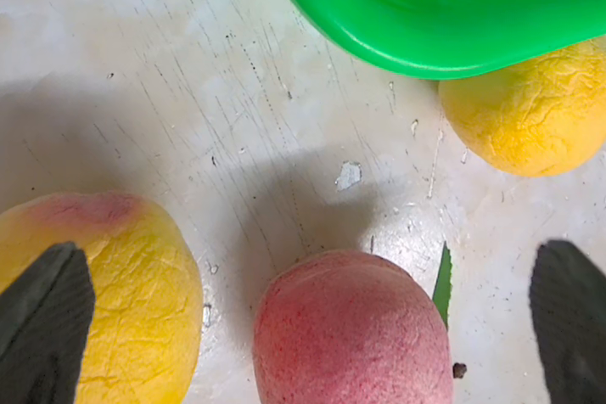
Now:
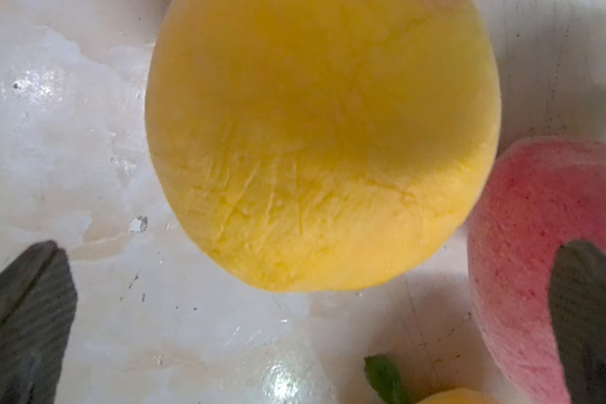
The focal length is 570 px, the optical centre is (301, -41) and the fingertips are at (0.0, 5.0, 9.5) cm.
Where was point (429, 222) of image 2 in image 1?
[141, 388]
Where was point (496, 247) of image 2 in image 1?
[263, 374]
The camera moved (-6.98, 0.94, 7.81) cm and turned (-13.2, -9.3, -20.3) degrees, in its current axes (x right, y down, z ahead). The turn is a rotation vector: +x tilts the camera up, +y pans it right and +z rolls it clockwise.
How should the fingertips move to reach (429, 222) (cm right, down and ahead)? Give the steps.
In image 1: (141, 388)
Lens distortion: small
With the camera's turn undone = (141, 388) rotated by (13.2, 9.3, 20.3) degrees = (153, 147)
Parallax in x = 153 - 429 = -276 px
Pixels from centre = 153 - 301 = -148 px
Depth = (focal length * move right - pixels from centre * move ahead) / parallax = (570 * (-6.98) - (-148) * 7.81) / (-276) = (-3978.6 - (-1155.88)) / (-276) = -2822.72 / (-276) = 10.2 cm
Right of the camera: about 2.3 cm
Down from the camera: about 4.4 cm
Offset = (right, down, depth) - fingertips = (2.3, 4.4, 10.2) - (0.0, 5.0, 9.5) = (2.3, -0.6, 0.7) cm
Between the fingers? maybe
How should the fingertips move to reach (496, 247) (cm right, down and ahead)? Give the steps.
In image 1: (263, 374)
Lens distortion: small
With the camera's turn undone = (263, 374) rotated by (13.2, 9.3, 20.3) degrees = (251, 180)
Parallax in x = 251 - 496 = -245 px
Pixels from centre = 251 - 301 = -50 px
Depth = (focal length * move right - pixels from centre * move ahead) / parallax = (570 * (-6.98) - (-50) * 7.81) / (-245) = (-3978.6 - (-390.5)) / (-245) = -3588.1 / (-245) = 14.6 cm
Right of the camera: about 5.0 cm
Down from the camera: about 7.0 cm
Offset = (right, down, depth) - fingertips = (5.0, 7.0, 14.6) - (0.0, 5.0, 9.5) = (5.0, 2.0, 5.1) cm
Between the fingers? no
